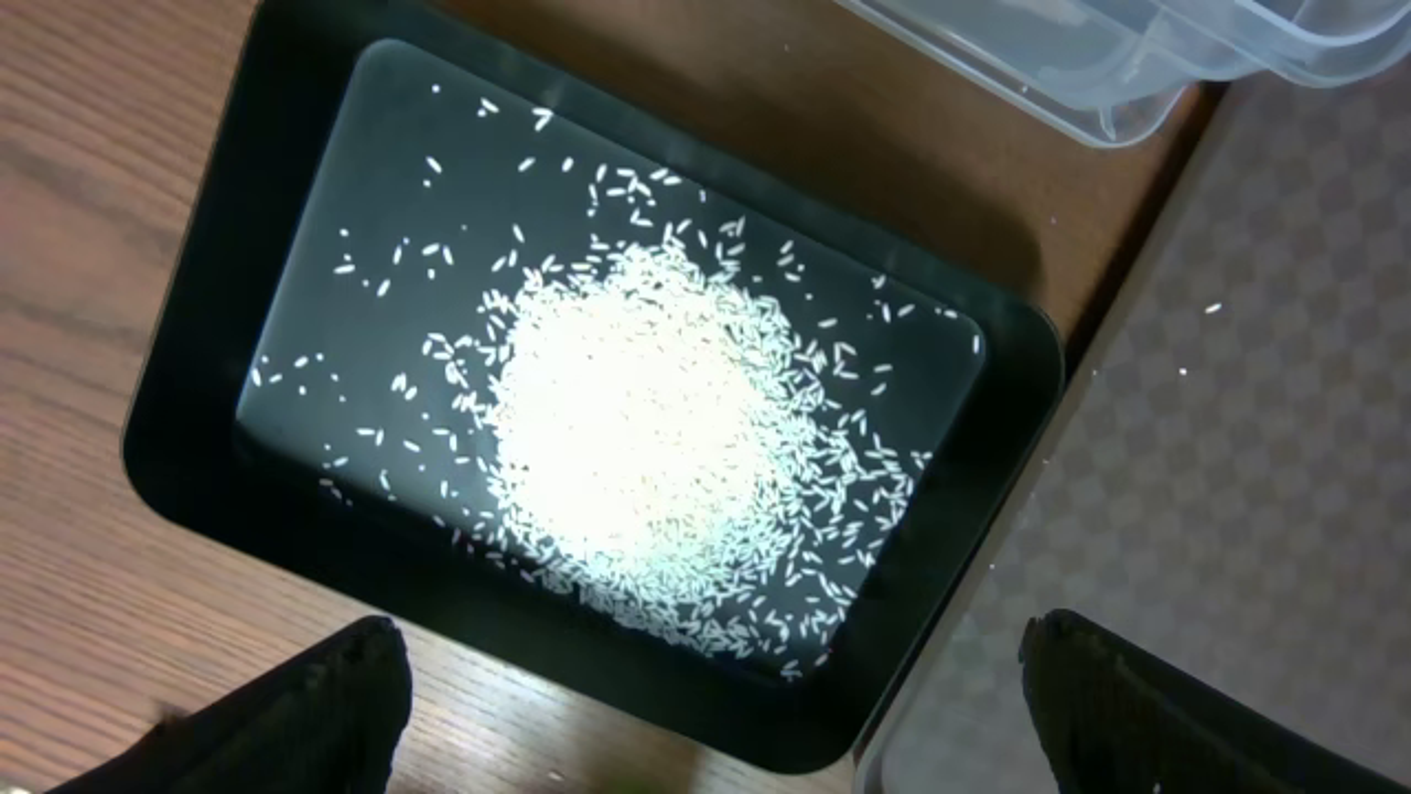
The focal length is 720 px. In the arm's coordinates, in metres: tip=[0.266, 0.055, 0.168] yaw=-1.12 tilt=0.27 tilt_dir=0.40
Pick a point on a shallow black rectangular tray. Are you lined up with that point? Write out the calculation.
Shallow black rectangular tray: pixel (785, 726)
Going straight down, the gripper lands at: (702, 405)
Error right in the picture ~ 0.034 m
Error up in the picture ~ -0.125 m
Picture right, in the arm's axes = (cos(yaw), sin(yaw)) = (cos(-1.12), sin(-1.12)) = (0.436, -0.900)
Picture up, in the arm's axes = (-sin(yaw), cos(yaw)) = (0.900, 0.436)
Move = error right * picture right + error up * picture up = 0.034 * (0.436, -0.900) + (-0.125) * (0.900, 0.436) = (-0.098, -0.085) m
New position = tip + move = (0.266, 0.055) + (-0.098, -0.085) = (0.168, -0.030) m
Length of the move = sqrt((-0.098)**2 + (-0.085)**2) = 0.130 m
Lined up (within 0.02 m)? 0.130 >= 0.02, so no
